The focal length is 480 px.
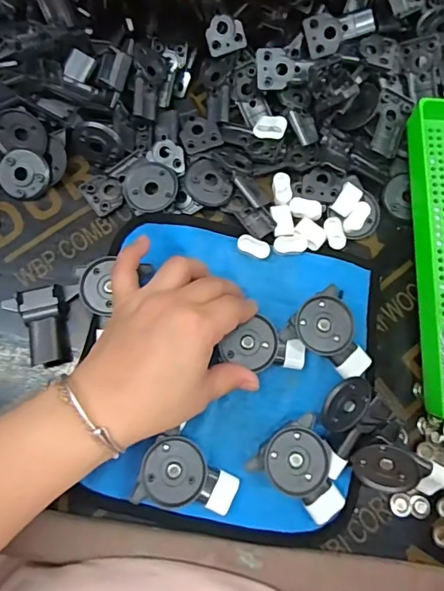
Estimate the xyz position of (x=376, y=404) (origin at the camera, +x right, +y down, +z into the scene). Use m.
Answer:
(0.103, 0.071, 0.326)

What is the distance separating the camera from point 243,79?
0.397 metres

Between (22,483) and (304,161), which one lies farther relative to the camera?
(304,161)

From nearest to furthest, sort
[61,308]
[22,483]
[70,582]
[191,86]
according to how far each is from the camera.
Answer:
[22,483], [70,582], [61,308], [191,86]

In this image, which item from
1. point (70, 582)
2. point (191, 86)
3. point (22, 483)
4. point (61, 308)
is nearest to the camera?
point (22, 483)

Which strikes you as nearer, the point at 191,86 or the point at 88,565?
the point at 88,565

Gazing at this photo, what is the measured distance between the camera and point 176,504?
32.7 cm

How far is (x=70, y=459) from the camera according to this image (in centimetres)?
26.5

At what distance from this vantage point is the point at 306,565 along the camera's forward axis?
0.343 meters

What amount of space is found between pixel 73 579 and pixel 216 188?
28.8 centimetres

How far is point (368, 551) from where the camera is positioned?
0.352 m

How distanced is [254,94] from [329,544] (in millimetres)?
355

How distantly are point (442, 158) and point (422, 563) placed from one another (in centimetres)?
30.3

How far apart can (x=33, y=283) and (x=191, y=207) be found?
13.8 cm

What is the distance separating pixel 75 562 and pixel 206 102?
36.0cm

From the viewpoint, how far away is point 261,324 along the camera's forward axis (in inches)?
13.88

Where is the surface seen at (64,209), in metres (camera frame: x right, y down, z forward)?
(-0.131, -0.073, 0.394)

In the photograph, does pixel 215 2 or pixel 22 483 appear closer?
pixel 22 483

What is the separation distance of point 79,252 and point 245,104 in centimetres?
19.0

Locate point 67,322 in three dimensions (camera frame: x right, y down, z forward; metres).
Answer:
(-0.120, 0.019, 0.379)

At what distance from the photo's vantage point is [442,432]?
0.364 meters

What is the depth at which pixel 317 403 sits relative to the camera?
36.1 centimetres

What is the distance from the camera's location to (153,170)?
382mm
